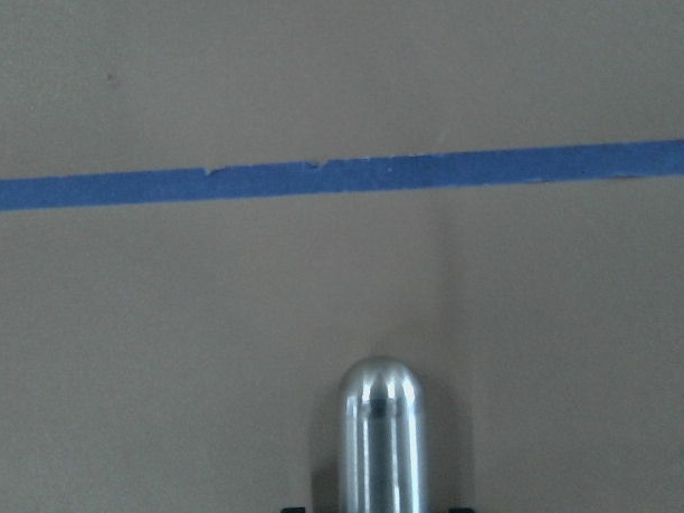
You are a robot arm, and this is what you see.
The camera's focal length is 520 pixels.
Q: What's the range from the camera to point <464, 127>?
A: 14.9 centimetres.
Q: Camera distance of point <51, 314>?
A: 16.4 centimetres.
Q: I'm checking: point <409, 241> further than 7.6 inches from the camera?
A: No.
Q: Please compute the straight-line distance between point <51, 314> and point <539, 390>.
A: 15.0 centimetres.
